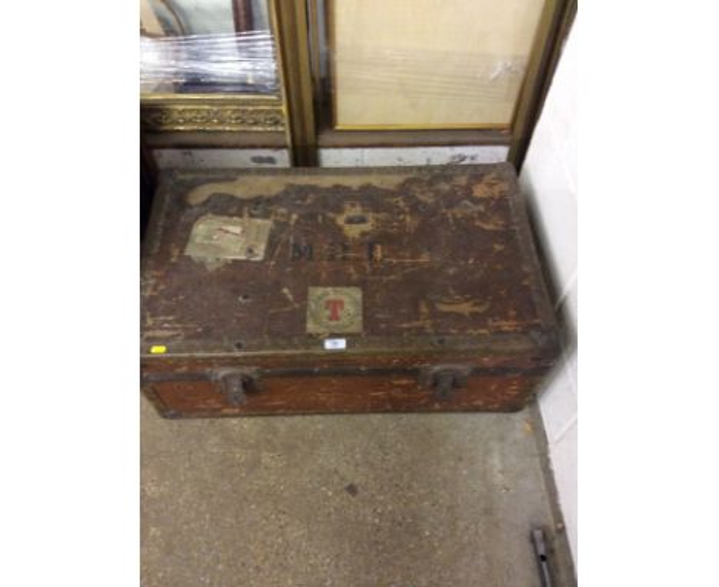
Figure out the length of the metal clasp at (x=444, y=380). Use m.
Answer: 0.11
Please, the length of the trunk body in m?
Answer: 0.87
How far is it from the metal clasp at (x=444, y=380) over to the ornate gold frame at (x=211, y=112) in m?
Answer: 0.87
